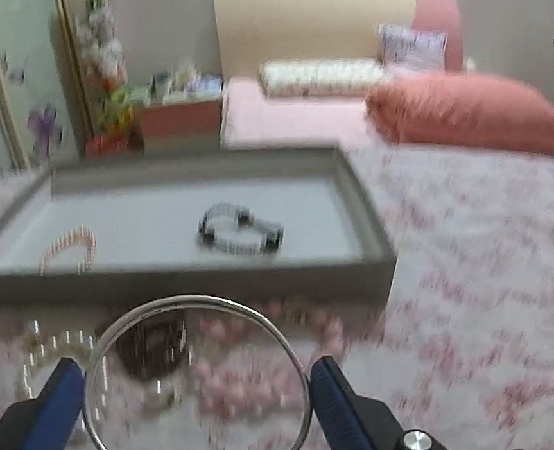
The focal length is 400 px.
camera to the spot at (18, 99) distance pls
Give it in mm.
That's 1436 millimetres.
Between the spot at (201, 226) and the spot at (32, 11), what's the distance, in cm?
Approximately 199.8 centimetres.
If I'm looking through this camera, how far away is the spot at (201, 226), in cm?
I'd estimate 31.8 centimetres.
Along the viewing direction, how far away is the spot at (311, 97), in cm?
It's about 182.7 centimetres away.
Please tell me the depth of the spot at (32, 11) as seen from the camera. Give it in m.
It's 1.522 metres away.
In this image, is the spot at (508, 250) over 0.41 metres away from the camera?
no
